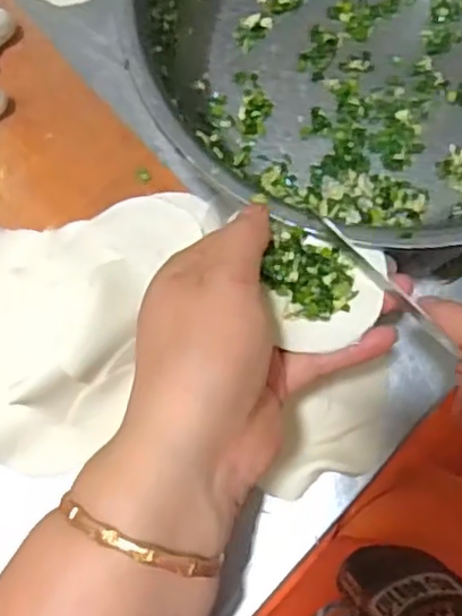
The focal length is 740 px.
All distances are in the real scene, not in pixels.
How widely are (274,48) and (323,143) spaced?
68 millimetres

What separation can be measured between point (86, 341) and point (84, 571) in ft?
0.467

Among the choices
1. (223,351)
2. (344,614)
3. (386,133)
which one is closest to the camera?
(223,351)

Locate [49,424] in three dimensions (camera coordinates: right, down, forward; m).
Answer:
(-0.097, 0.062, 0.400)

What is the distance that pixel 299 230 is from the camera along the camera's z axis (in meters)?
0.338

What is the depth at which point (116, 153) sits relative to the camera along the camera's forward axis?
17.38 inches

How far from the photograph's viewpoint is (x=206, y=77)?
0.453m

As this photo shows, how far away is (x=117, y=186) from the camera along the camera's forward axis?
43.3 cm

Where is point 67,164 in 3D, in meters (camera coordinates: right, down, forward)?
(-0.096, -0.084, 0.441)

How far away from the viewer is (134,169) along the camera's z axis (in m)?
0.437

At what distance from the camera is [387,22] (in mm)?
453

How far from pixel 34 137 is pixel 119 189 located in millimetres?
64

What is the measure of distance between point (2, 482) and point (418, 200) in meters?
0.281

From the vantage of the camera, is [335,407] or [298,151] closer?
[335,407]

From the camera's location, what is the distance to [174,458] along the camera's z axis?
0.854ft

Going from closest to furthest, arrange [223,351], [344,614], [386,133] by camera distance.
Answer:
[223,351]
[344,614]
[386,133]

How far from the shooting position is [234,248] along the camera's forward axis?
0.297m

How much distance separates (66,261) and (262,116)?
0.146 meters

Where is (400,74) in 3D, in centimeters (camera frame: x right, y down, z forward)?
(10.3, -14.2, 44.8)

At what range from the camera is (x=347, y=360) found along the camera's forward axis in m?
0.333

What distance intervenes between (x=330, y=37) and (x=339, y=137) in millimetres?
61

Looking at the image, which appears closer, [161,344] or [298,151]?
[161,344]

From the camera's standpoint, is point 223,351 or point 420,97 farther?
point 420,97
